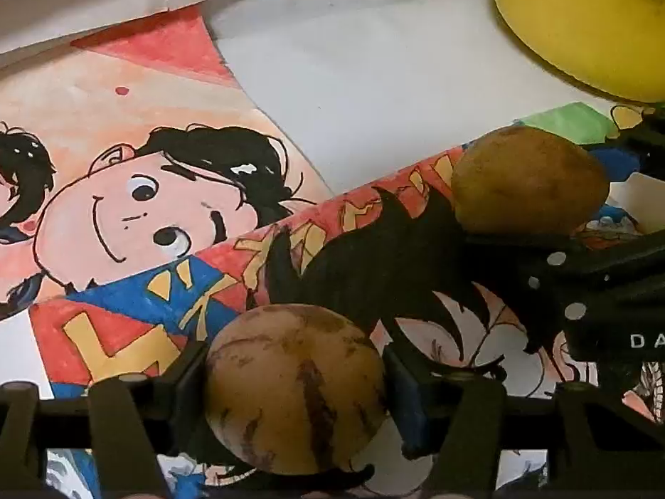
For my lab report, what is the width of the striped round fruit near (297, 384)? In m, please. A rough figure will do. 0.04 meters.
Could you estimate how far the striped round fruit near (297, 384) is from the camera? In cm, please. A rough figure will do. 12 centimeters.
